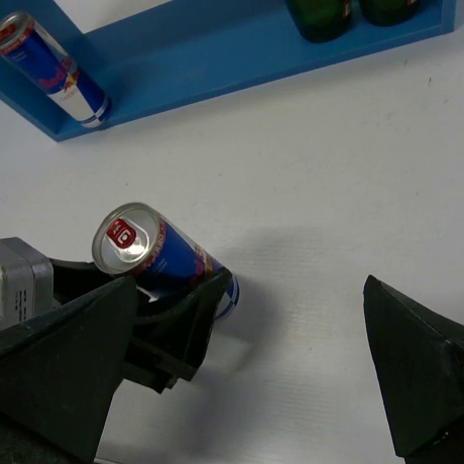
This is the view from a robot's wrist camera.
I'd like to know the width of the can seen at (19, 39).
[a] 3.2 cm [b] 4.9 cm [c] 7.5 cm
[b] 4.9 cm
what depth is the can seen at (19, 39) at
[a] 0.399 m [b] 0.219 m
[a] 0.399 m
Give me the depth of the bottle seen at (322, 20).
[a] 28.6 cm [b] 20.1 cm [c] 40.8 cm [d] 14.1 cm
[c] 40.8 cm
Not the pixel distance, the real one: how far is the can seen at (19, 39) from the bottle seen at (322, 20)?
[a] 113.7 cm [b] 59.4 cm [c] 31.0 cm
[c] 31.0 cm
